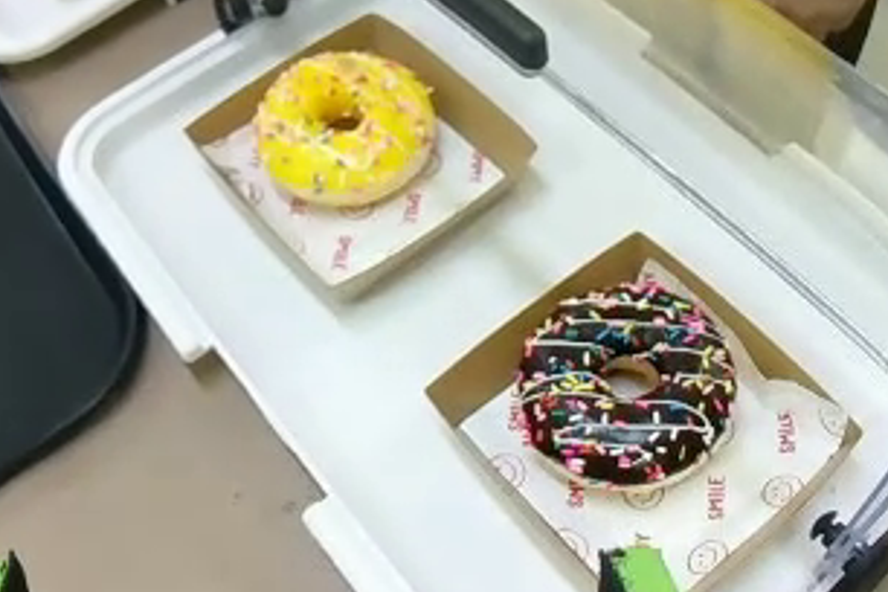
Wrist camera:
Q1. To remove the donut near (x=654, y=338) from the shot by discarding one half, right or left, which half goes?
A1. right

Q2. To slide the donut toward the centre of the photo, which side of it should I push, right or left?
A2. right

